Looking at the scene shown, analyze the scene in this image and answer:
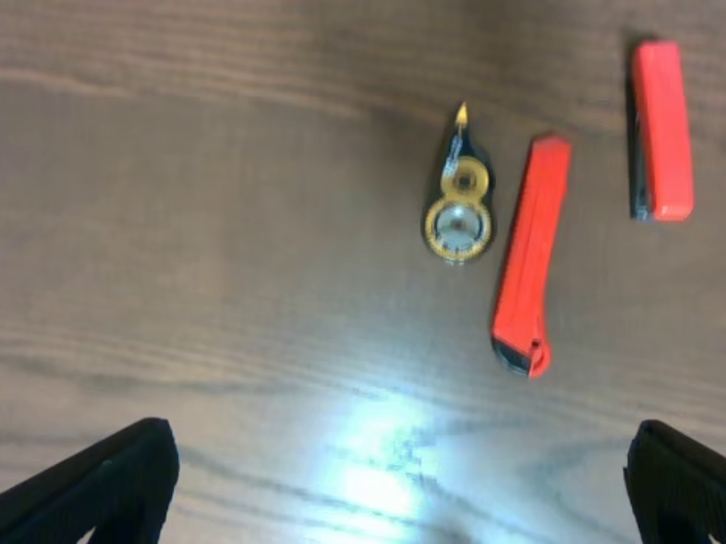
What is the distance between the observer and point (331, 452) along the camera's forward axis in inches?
12.64

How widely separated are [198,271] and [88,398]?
0.117 metres

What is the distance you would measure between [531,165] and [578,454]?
0.600 ft

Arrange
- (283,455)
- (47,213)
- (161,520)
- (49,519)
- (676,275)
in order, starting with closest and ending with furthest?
(49,519), (161,520), (676,275), (283,455), (47,213)

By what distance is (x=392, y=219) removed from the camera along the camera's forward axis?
31.7 cm

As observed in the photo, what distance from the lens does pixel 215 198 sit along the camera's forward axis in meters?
0.334

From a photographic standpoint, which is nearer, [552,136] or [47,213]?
[552,136]

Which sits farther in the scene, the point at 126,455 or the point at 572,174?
the point at 572,174

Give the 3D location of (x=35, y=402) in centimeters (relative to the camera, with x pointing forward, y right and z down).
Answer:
(35.1, -22.5, 9.0)

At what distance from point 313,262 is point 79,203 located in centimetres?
16.9

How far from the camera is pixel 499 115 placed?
307 millimetres

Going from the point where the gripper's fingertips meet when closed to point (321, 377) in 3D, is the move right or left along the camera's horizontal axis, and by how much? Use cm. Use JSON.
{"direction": "left", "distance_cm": 3.2}

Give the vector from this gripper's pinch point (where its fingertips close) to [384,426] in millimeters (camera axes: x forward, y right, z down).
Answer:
(221, 9, 66)

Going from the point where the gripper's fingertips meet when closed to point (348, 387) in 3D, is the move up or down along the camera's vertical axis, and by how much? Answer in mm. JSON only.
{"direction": "down", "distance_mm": 41}

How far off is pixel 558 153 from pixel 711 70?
110 millimetres

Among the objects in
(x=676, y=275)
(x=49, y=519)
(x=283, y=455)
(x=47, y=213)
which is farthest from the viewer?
(x=47, y=213)

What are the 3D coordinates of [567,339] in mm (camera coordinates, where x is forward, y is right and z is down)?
(300, 129, 42)

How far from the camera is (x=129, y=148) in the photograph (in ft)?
1.126

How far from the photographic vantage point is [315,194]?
32.4 centimetres

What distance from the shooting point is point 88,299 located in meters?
0.346

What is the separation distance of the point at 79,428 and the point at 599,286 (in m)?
0.358

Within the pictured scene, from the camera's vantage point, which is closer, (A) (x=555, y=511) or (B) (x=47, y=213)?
(A) (x=555, y=511)

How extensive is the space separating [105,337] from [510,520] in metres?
0.294

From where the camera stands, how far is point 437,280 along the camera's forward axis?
312 millimetres

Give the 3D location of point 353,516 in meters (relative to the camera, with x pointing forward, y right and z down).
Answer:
(0.319, -0.006, 0.159)

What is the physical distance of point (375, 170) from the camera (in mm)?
318

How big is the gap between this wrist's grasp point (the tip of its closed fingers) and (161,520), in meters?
0.046
